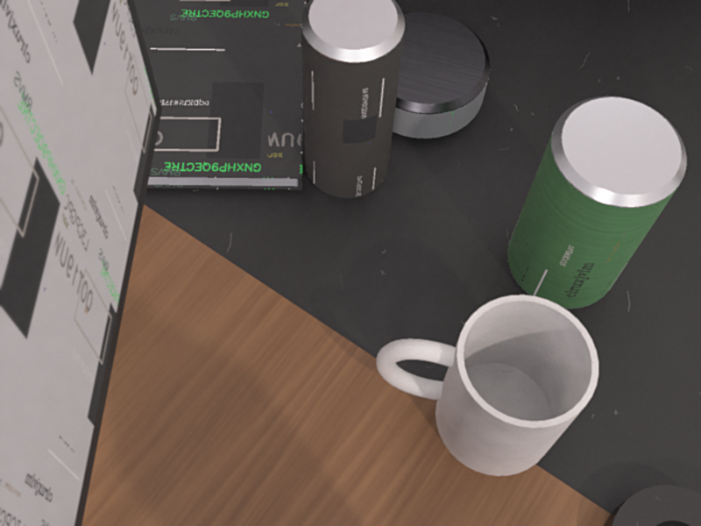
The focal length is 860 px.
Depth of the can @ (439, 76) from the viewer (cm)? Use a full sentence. Looking through the camera, the can @ (439, 76) is about 54.5 centimetres away.
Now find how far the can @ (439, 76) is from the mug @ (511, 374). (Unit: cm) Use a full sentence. The vector from the mug @ (511, 374) to the can @ (439, 76) has a length of 19.5 centimetres.
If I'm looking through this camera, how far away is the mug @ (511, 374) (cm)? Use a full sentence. The mug @ (511, 374) sits 48.2 centimetres from the camera.
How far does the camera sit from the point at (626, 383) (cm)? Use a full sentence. The point at (626, 383) lies at roughly 48.9 centimetres from the camera.
